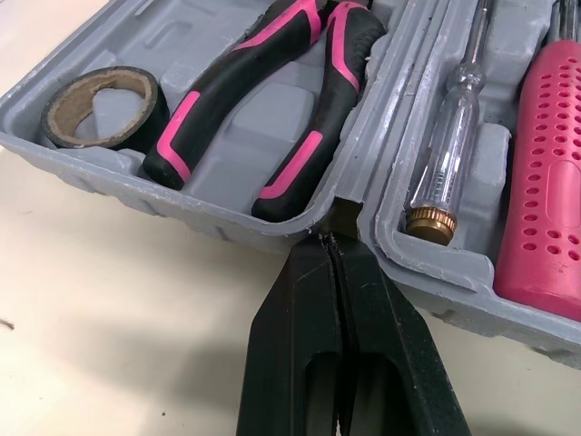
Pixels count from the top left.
Query: How much distance lies between the spot at x=96, y=350 and the spot at x=327, y=146, point to point? Measure in centimetres. Reply in plain English.
Result: As the crow flies, the spot at x=96, y=350 to the spot at x=327, y=146 is 8.9 cm.
Query: How much distance lies between the spot at x=329, y=96 and the spot at x=369, y=203, point to point? Measure in centimetres. Reply in plain English.
Result: As the crow flies, the spot at x=329, y=96 to the spot at x=369, y=203 is 4.5 cm.
Query: How much distance lies between the spot at x=73, y=189 and the spot at x=546, y=44, point to point? Measure in centimetres. Reply in plain English.
Result: As the crow flies, the spot at x=73, y=189 to the spot at x=546, y=44 is 18.0 cm.
Query: Who's farther from the camera here, the spot at x=369, y=203 or the spot at x=73, y=249? Reply in plain English.
Result: From the camera's viewpoint, the farther of the spot at x=369, y=203 and the spot at x=73, y=249 is the spot at x=73, y=249.
Query: Quick one: the spot at x=96, y=350 nearer the lens than the spot at x=73, y=189?
Result: Yes.
Query: Which of these two is further from the camera: the spot at x=327, y=146, the spot at x=546, y=44? Reply in plain English.
Result: For the spot at x=327, y=146 versus the spot at x=546, y=44, the deeper object is the spot at x=546, y=44.
Query: How far does the spot at x=329, y=96 lie from the point of view of this shot? Measure in centimetres. Reply in plain English.
Result: Measured from the camera, the spot at x=329, y=96 is 12.1 cm away.
